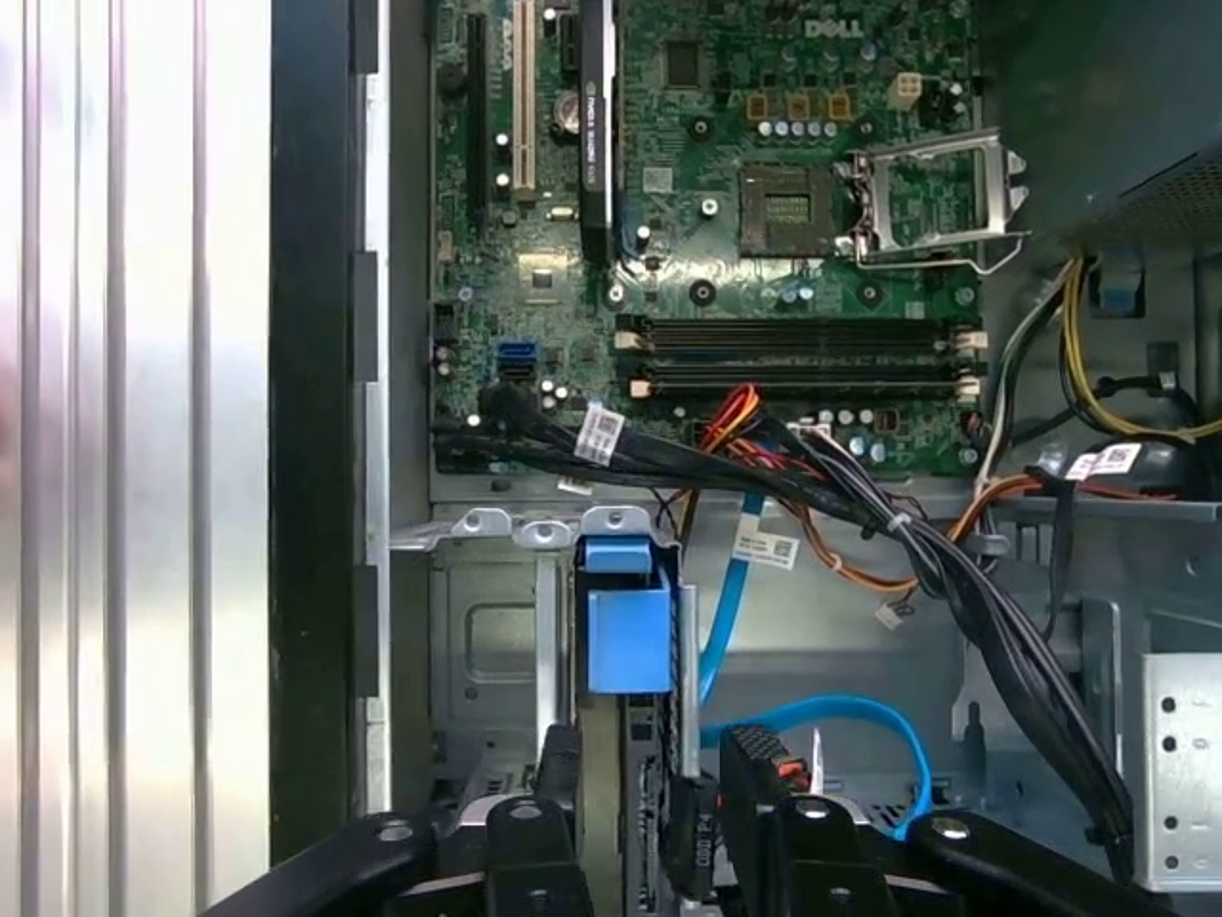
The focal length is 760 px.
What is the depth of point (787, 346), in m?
0.331
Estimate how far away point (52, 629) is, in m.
0.351
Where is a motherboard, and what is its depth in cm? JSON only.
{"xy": [701, 199], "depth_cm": 34.0}
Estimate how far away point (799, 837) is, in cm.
10.4
